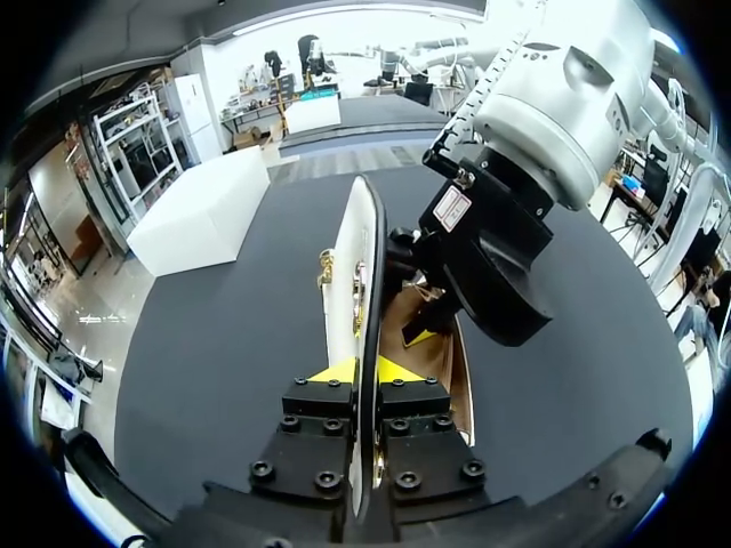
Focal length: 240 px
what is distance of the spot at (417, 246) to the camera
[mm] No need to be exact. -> approx. 172 millimeters
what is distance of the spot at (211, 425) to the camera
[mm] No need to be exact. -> approx. 252 millimeters
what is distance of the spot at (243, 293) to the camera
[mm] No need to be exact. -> approx. 422 millimeters
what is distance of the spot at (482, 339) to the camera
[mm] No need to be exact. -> approx. 321 millimeters
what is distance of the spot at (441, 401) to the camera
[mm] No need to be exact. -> approx. 76 millimeters
